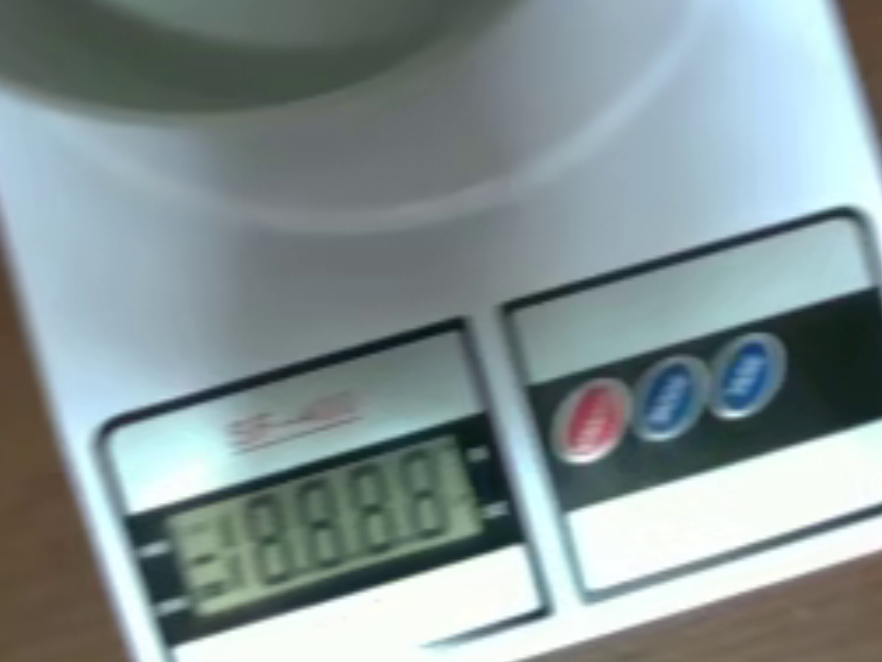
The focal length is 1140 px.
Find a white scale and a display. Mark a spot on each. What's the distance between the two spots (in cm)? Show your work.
White scale: pixel (484, 345), depth ≈ 19.8 cm
Display: pixel (351, 516), depth ≈ 19.9 cm
Gap in the image plane ≈ 3.8 cm
Depth gap = 19.9 - 19.8 = 0.1 cm
Distance = √(gap in the image plane² + depth gap²) = √(3.8² + 0.1²) = 3.8 cm
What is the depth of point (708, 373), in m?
0.20
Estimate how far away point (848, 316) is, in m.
0.20
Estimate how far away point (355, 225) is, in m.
0.20
